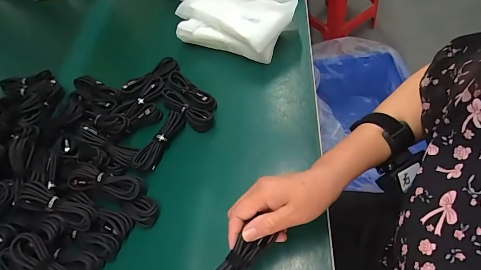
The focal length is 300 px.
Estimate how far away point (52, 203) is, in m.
0.397
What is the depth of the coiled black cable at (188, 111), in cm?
50.5
